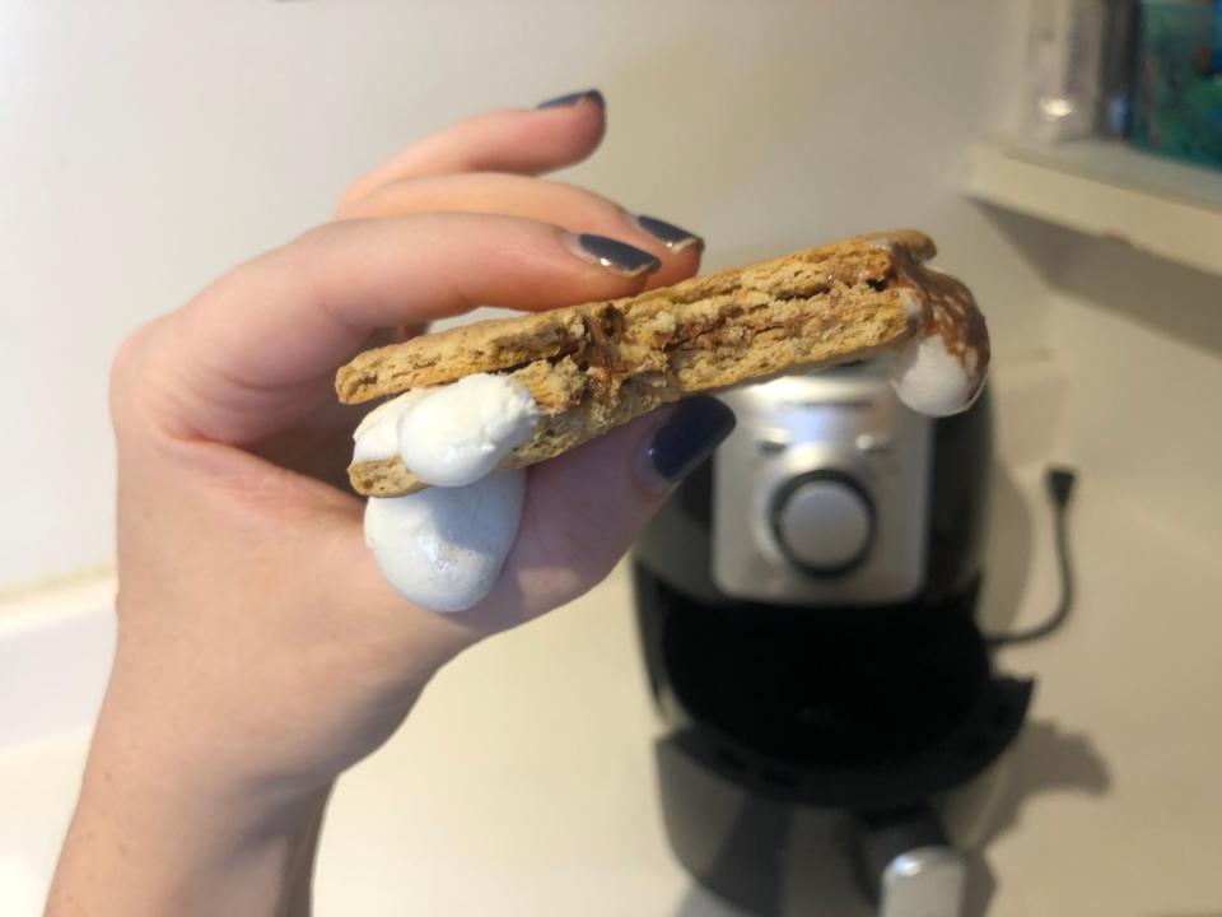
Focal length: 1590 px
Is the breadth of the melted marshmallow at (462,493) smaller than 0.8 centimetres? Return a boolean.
False
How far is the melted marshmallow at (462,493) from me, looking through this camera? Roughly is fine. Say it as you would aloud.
Eighteen centimetres
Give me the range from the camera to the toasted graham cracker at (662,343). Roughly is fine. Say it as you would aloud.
Seventeen centimetres
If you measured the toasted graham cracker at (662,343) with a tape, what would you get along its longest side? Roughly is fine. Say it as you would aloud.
Six centimetres
